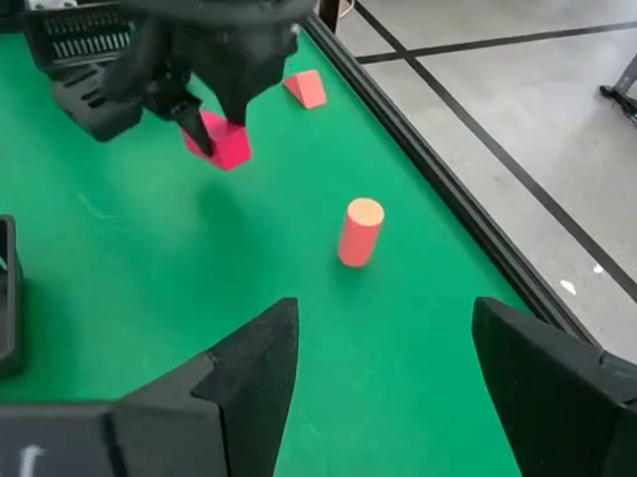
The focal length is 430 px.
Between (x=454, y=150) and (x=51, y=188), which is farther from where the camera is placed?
(x=454, y=150)

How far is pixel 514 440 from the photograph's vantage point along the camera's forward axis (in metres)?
0.084

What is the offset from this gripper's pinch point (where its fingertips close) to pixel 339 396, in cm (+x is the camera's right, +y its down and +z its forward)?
(-0.2, 9.5, 20.0)

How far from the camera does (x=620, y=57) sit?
2577mm

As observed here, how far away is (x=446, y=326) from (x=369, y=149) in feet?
0.716

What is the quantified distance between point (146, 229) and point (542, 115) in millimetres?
2201

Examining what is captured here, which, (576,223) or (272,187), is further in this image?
(576,223)

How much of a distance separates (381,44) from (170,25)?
2.284 meters

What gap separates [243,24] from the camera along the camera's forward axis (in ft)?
0.793

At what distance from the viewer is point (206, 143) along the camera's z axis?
1.127 ft

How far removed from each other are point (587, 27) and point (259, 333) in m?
3.576

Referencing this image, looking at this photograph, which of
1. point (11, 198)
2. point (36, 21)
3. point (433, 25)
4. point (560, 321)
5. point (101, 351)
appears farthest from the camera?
point (433, 25)

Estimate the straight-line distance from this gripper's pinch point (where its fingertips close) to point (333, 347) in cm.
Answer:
23.2

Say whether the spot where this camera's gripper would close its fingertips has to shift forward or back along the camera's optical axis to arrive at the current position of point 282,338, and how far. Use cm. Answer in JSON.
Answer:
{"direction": "back", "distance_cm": 2.2}

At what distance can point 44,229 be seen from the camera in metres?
0.370

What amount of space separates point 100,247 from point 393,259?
0.814 feet

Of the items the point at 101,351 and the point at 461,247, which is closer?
the point at 101,351

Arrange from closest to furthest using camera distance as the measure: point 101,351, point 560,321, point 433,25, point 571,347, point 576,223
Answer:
1. point 571,347
2. point 101,351
3. point 560,321
4. point 576,223
5. point 433,25

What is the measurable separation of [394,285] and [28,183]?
0.336m

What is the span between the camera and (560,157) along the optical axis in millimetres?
1893

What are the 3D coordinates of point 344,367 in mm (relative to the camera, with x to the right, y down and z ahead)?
(20, 97, 322)

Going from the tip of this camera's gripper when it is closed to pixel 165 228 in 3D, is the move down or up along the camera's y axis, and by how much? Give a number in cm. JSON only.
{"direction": "up", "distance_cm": 2.8}

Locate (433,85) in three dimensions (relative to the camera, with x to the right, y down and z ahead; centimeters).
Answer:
(57.9, -76.9, 213.6)

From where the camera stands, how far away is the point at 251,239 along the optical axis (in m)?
0.386

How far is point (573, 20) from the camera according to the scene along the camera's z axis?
282.3 centimetres

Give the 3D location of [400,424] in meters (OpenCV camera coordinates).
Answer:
(0.058, 0.132, 0.300)

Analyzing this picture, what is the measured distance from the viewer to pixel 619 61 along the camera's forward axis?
8.326 feet
